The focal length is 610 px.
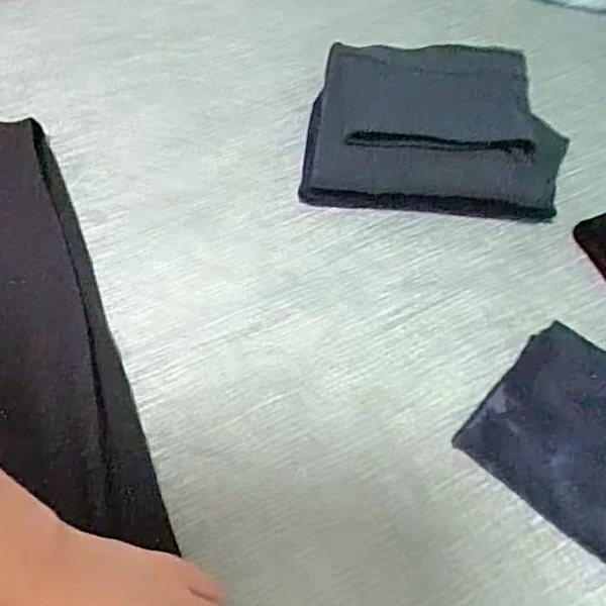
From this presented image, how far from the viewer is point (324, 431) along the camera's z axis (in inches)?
17.85

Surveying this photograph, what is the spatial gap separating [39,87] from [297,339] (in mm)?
383

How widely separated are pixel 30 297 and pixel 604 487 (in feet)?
1.527

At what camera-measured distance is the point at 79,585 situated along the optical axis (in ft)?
1.007

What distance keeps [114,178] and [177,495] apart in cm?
29.4

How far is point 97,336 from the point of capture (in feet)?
1.715

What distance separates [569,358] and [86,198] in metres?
0.420

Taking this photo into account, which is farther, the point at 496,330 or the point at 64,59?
the point at 64,59

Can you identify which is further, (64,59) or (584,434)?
(64,59)

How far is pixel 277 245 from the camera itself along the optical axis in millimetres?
530

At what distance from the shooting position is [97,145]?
0.584 m

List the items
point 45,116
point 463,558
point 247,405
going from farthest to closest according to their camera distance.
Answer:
point 45,116
point 247,405
point 463,558

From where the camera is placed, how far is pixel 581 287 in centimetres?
52.4

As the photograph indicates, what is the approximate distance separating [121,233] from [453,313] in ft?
0.951

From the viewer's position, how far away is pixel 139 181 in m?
0.562

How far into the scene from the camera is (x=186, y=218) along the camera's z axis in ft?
1.776

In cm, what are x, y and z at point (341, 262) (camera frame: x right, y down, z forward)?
(3.3, -3.5, 52.4)

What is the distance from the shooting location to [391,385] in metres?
0.473

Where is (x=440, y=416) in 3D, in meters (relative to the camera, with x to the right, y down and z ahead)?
(0.104, 0.085, 0.461)

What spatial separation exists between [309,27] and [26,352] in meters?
0.442

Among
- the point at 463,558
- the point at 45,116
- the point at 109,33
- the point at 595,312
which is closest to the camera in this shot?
the point at 463,558

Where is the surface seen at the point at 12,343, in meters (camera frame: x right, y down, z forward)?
(-0.244, 0.034, 0.516)

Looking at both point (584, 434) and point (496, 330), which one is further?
point (496, 330)
